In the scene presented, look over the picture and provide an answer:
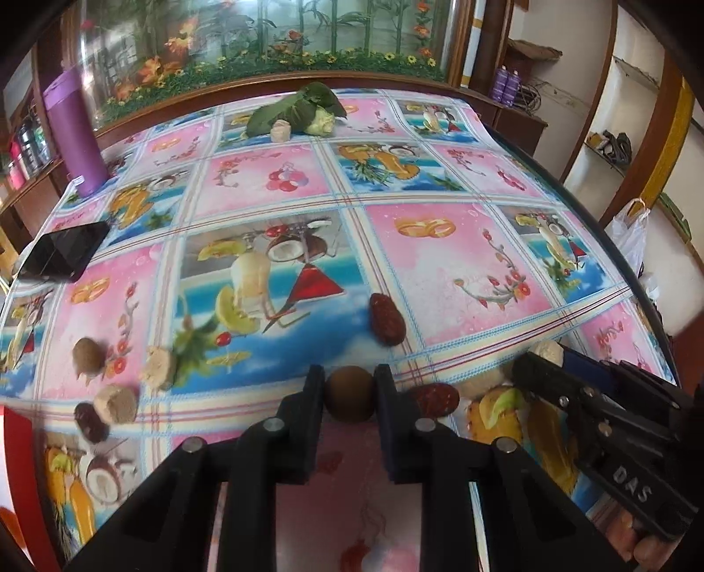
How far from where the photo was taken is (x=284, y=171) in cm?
24.1

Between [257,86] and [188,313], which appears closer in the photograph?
[188,313]

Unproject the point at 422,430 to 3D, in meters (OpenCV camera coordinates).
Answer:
(0.023, 0.039, 0.075)

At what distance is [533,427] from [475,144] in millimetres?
420

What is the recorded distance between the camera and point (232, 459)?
0.066 meters

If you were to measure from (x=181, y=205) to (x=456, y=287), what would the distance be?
0.807 ft

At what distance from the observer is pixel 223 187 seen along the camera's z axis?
0.738 ft

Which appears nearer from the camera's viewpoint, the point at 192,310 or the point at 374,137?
the point at 192,310

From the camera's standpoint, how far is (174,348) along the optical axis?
0.132 metres

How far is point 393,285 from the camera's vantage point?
0.168 meters

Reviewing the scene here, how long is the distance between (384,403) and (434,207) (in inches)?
7.45

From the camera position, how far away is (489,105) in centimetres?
91.1

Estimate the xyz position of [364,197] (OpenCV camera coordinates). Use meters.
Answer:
(0.015, -0.090, 0.220)

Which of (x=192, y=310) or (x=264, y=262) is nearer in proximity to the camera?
(x=192, y=310)

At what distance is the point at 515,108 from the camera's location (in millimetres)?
926

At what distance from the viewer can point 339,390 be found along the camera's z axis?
108 mm

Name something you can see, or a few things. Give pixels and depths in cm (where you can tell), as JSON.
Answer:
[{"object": "brown round fruit", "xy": [350, 394], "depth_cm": 10.7}, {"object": "tablecloth", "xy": [440, 273], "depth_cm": 17.7}, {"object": "dark date", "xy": [90, 423]}]

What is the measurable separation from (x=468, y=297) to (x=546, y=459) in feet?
0.387
